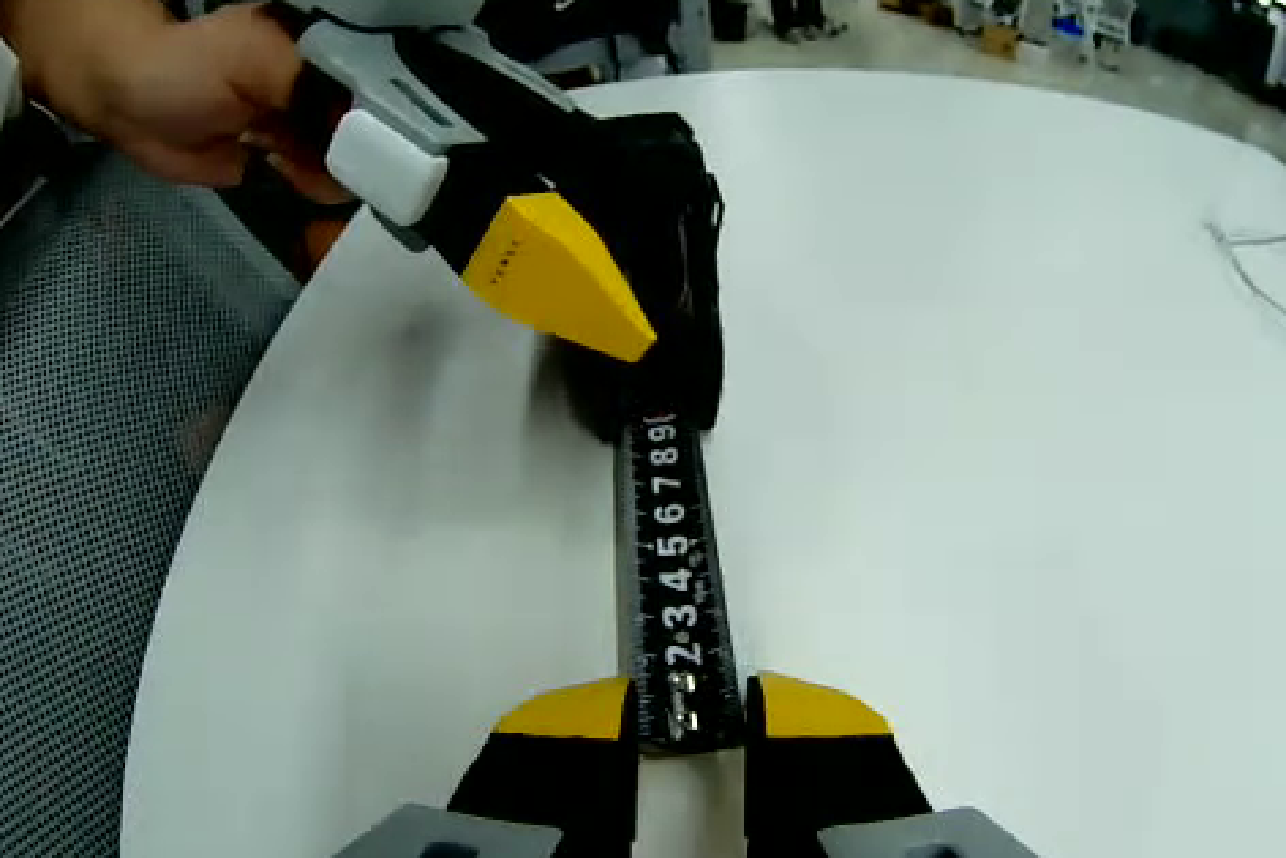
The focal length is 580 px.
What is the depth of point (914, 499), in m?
0.16
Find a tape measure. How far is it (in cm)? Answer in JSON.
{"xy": [671, 576], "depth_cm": 13.1}
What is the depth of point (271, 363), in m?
0.24
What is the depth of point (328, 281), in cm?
28.7
